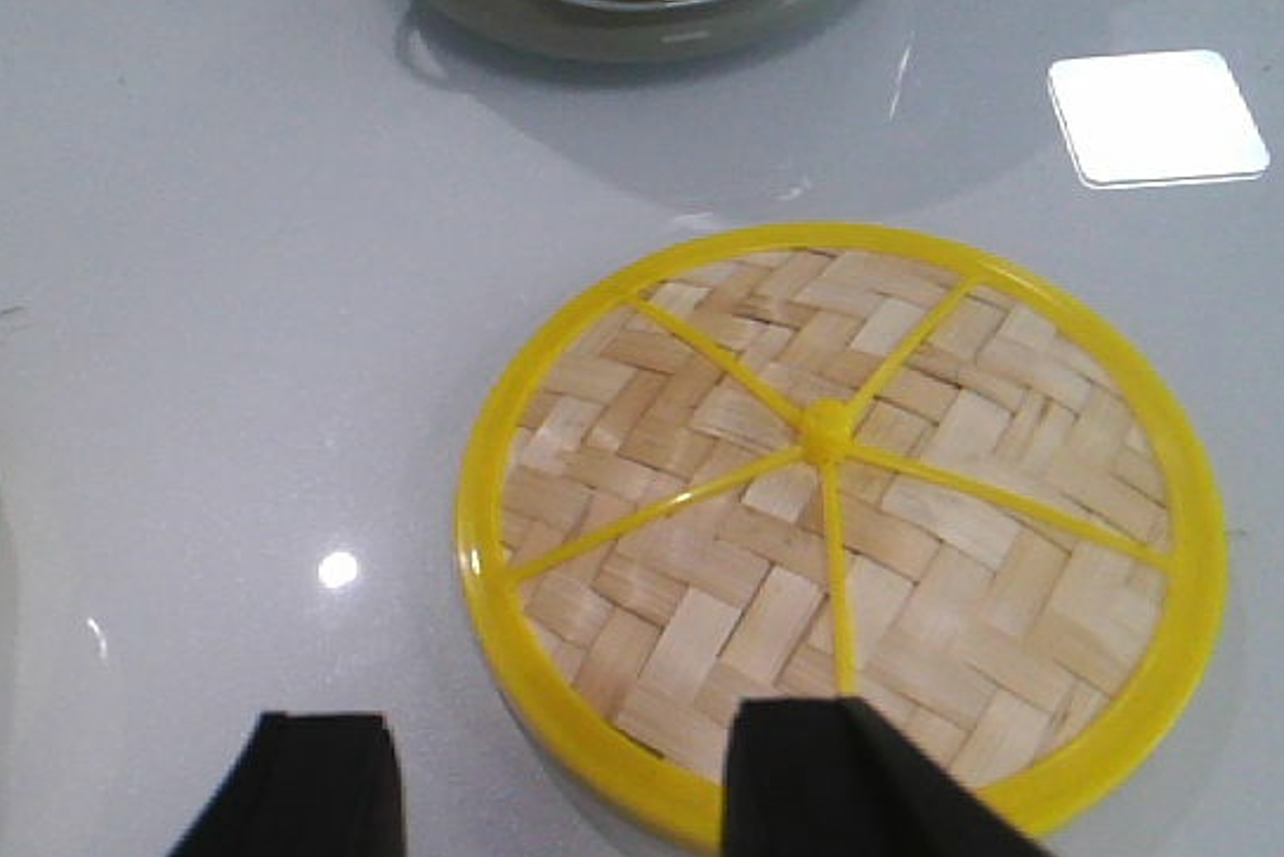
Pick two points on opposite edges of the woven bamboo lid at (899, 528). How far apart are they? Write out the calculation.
Actual size ≈ 21.6 cm
Endpoints: (461, 551), (1218, 513)
Size in the image = √((1218 − 461)² + (551 − 513)²) = 758 px
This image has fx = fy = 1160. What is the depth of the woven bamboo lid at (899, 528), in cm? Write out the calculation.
Distance from the camera = focal length × actual size ÷ size in the image = 1160 × 21.6 ÷ 758 = 33.1 cm
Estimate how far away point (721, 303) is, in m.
0.380
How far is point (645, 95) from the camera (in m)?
0.483
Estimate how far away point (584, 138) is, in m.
0.472
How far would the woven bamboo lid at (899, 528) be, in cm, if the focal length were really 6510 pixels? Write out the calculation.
Distance from the camera = focal length × actual size ÷ size in the image = 6510 × 21.6 ÷ 758 = 185.5 cm
